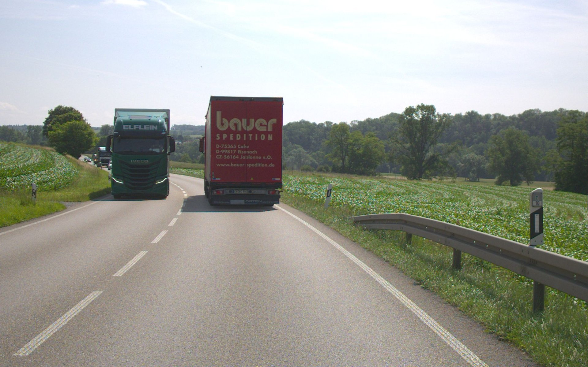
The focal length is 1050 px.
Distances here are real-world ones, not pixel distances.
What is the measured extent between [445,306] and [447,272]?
1936 mm

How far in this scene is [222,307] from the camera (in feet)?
36.6

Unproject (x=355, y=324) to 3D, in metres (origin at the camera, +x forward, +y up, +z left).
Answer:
(10.12, -1.39, -0.61)

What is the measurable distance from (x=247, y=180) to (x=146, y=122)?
12804 millimetres

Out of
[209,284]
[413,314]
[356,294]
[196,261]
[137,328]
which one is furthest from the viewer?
[196,261]

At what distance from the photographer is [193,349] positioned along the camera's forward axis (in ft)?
28.4

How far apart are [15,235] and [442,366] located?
52.0ft

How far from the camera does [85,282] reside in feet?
44.5

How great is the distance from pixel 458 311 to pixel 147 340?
11.6 feet

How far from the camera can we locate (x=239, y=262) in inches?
643

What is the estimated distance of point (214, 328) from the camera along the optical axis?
9677 mm

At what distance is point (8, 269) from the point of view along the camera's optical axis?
15.1 m

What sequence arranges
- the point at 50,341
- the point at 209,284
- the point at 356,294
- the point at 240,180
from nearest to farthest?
the point at 50,341 < the point at 356,294 < the point at 209,284 < the point at 240,180

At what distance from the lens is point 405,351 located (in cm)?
855

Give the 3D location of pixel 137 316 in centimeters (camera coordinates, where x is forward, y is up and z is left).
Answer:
(1047, -136, 154)

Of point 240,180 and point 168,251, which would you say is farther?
point 240,180

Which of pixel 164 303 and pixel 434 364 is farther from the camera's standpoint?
pixel 164 303

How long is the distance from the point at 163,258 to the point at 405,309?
22.7ft

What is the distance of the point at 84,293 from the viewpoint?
12.3m

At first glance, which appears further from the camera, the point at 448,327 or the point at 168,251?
the point at 168,251

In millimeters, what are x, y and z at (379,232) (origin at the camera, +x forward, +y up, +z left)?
(21253, -1072, -1776)

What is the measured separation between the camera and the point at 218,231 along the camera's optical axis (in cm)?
2417

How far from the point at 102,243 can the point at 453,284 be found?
9.19 m
